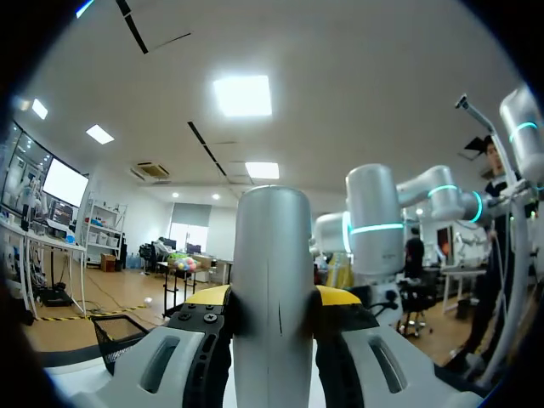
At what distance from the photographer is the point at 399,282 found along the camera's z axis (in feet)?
5.22

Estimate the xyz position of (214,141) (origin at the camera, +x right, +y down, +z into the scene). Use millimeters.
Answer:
(-981, -1099, 2597)

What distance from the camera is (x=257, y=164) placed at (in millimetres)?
3276

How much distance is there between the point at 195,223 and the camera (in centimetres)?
532.2

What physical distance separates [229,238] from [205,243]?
81.2 centimetres

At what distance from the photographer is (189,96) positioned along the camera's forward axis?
1.66 metres

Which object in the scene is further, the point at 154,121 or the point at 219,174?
the point at 219,174

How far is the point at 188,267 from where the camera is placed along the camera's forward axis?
72.41 inches

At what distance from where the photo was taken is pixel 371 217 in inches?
10.25

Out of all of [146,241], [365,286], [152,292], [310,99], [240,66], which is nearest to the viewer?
[365,286]

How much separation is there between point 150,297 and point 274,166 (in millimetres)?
3298

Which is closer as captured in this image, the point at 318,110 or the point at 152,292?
the point at 318,110

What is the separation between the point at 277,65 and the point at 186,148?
7.053 ft

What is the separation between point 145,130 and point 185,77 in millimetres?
1349

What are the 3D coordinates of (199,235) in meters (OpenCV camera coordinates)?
(-2.387, 0.783, 5.190)

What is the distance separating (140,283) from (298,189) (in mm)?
4206

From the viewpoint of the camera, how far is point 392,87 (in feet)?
4.26

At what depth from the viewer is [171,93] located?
5.101 feet

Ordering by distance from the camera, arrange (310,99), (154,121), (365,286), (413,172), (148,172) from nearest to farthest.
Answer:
(365,286) → (310,99) → (154,121) → (413,172) → (148,172)

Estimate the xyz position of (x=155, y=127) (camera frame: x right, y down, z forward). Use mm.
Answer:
(-1880, -1284, 2107)

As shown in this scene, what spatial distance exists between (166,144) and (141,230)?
10.454ft

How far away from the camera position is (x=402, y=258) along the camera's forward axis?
241 mm

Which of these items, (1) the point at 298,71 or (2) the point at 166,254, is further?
(2) the point at 166,254
